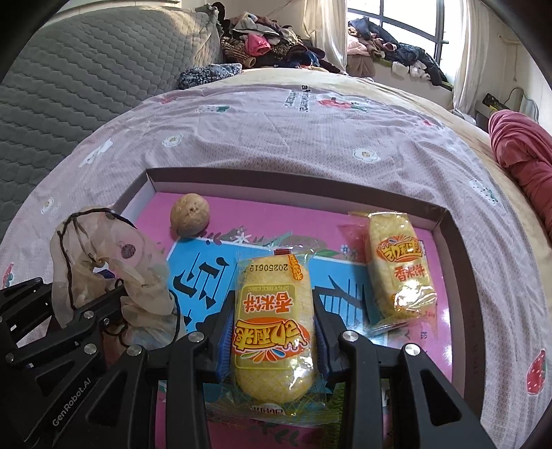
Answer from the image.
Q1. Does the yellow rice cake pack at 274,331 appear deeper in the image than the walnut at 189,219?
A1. No

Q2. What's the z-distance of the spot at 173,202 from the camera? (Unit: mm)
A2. 192 millimetres

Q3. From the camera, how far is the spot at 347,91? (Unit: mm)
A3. 577 millimetres

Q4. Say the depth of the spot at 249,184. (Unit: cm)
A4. 18.2 centimetres

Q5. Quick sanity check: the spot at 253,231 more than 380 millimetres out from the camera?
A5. No

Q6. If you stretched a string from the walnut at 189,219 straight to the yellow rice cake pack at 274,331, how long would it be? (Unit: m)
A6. 0.108 metres

